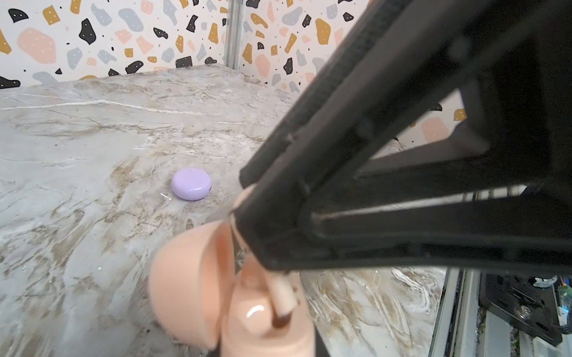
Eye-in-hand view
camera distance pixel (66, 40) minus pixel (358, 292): 23 centimeters
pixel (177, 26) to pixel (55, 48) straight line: 29 centimeters
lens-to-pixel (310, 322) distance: 7 centimeters
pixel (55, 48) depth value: 52 centimeters
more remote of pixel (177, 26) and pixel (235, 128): Pixel (177, 26)
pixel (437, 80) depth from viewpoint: 4 centimeters
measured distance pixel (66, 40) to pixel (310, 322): 69 centimeters
